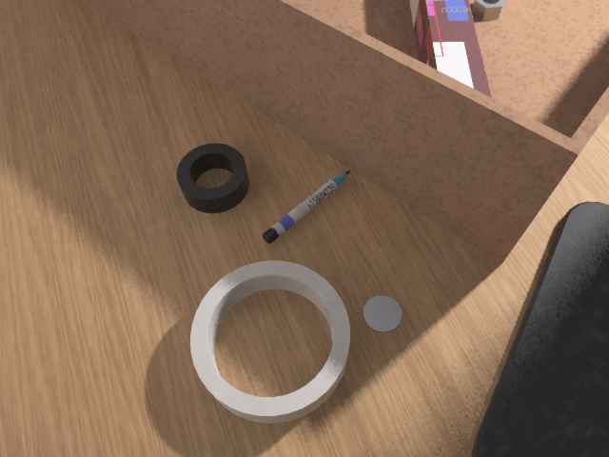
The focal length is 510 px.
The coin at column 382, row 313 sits 33 cm from the camera.
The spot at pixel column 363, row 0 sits 49 cm from the camera.
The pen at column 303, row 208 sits 37 cm from the camera.
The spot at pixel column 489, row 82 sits 43 cm from the camera.
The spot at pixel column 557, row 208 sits 37 cm from the camera.
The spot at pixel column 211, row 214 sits 38 cm from the camera.
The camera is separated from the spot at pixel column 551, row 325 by 32 cm.
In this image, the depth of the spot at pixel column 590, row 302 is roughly 32 cm.
